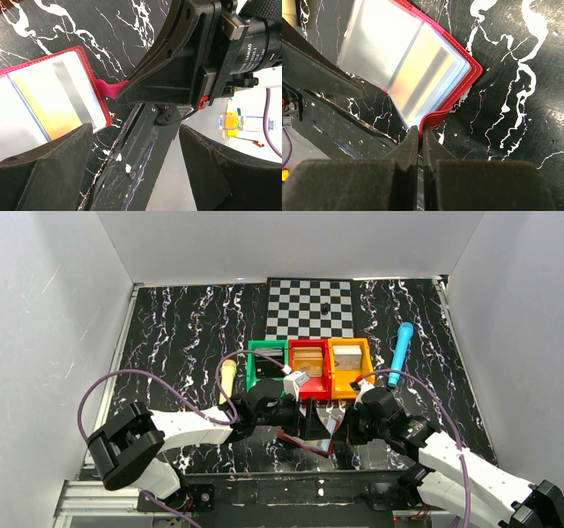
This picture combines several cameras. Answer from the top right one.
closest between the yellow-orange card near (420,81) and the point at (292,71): point at (292,71)
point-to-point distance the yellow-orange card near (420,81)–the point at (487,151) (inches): 4
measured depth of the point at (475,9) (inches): 6
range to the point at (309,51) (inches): 5
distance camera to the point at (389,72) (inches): 8
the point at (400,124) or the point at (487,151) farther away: point at (400,124)
